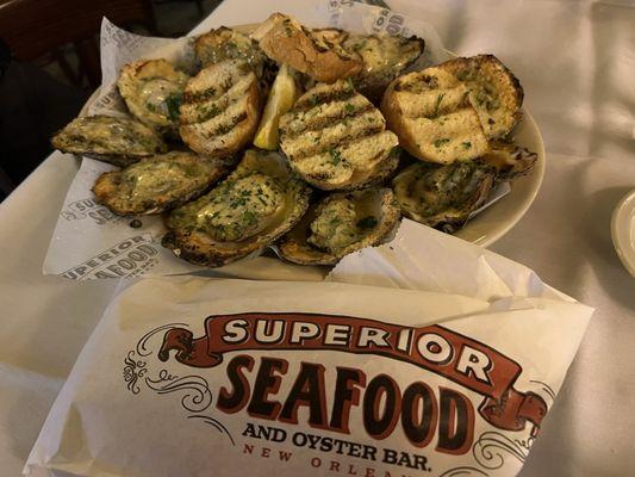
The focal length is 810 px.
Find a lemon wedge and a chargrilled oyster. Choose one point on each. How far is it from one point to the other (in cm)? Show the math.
Lemon wedge: pixel (276, 107), depth ≈ 56.4 cm
Chargrilled oyster: pixel (238, 212), depth ≈ 54.6 cm
Gap in the image plane ≈ 7.7 cm
Depth gap = 56.4 − 54.6 = 1.8 cm
Total distance = √(gap in the image plane² + depth gap²) = √(7.7² + 1.8²) = 7.9 cm
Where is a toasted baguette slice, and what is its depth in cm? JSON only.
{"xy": [337, 138], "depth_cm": 54.8}
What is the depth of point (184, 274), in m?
0.525
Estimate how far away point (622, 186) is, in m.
0.595
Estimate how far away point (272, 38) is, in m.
0.564
